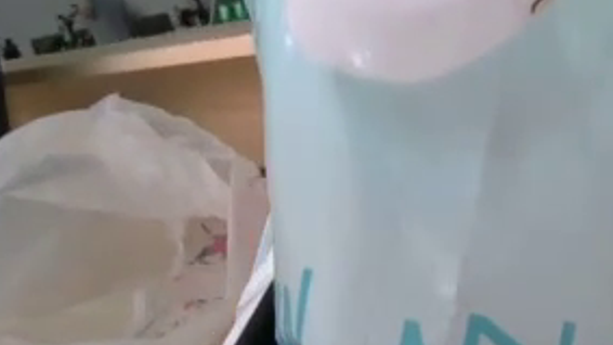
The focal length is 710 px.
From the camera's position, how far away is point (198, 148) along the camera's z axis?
23.67 inches

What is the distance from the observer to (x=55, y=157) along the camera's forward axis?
602mm

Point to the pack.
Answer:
(523, 239)

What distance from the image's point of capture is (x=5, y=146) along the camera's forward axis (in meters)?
0.594

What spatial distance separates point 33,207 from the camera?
1.968 ft

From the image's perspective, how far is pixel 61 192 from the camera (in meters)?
0.606
